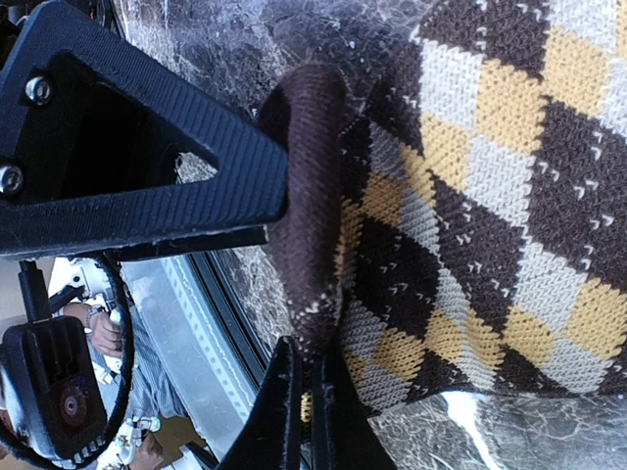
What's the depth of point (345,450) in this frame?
About 42mm
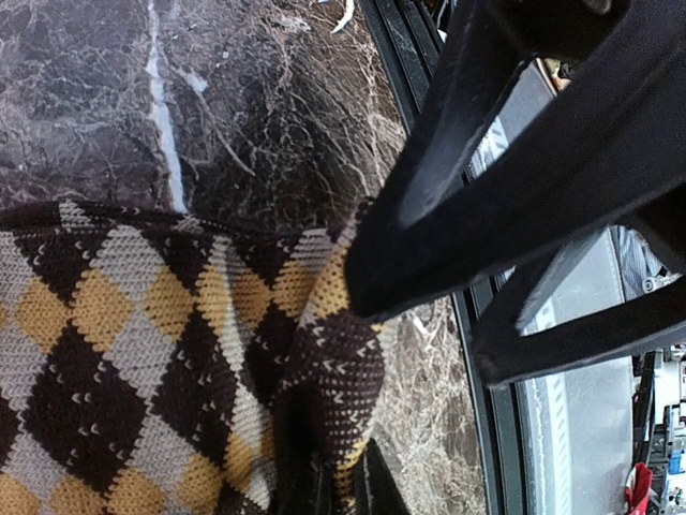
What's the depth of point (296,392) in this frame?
About 81mm
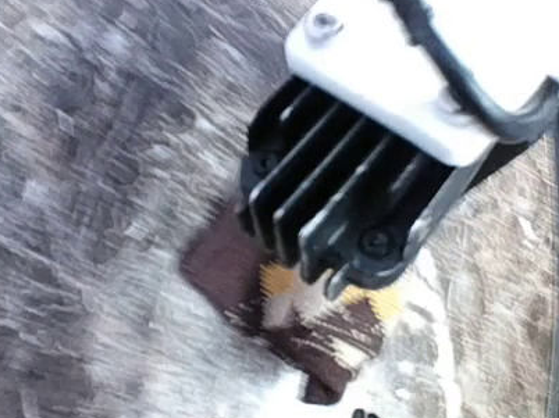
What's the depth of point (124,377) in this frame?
About 153mm
